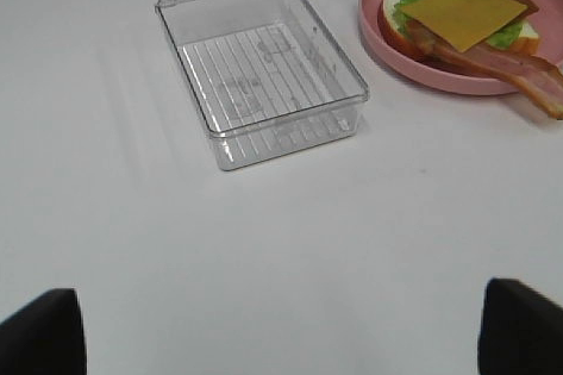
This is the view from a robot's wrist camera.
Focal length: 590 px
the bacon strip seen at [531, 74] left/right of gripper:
Right.
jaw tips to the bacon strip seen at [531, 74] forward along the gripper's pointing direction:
0.38 m.
